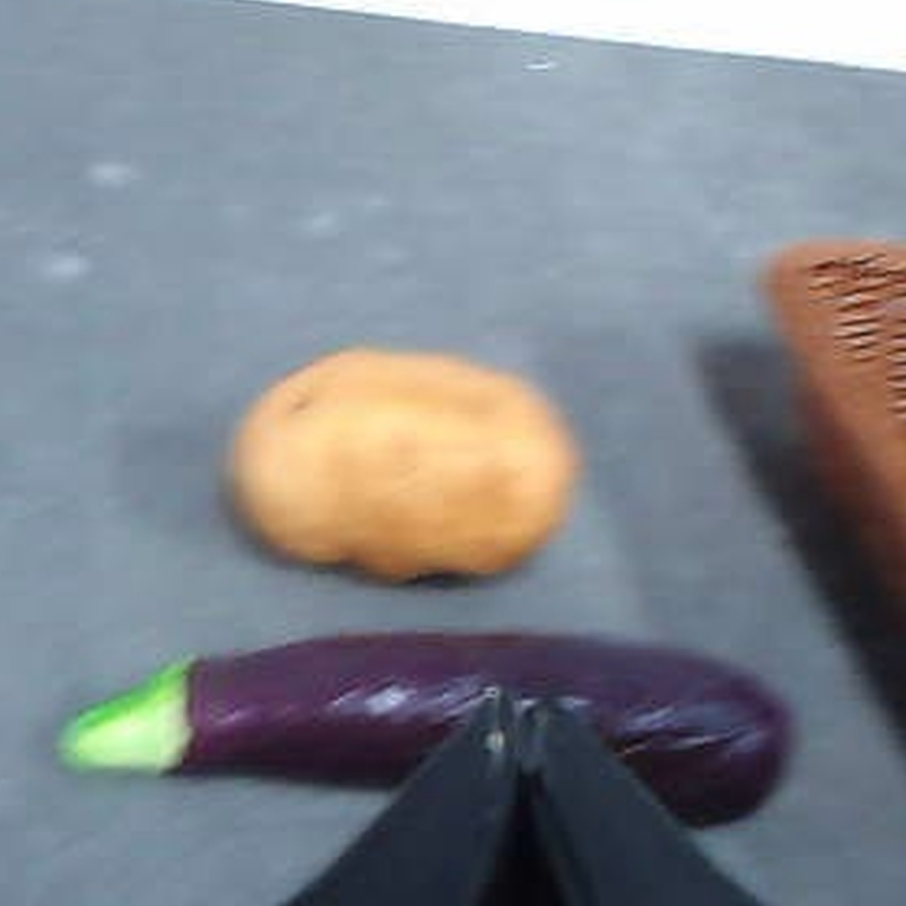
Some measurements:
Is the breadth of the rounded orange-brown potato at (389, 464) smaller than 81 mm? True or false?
true
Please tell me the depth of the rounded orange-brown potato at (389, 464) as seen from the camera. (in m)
0.388
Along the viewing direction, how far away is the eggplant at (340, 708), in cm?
33.7
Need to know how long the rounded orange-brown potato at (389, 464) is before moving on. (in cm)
9.4
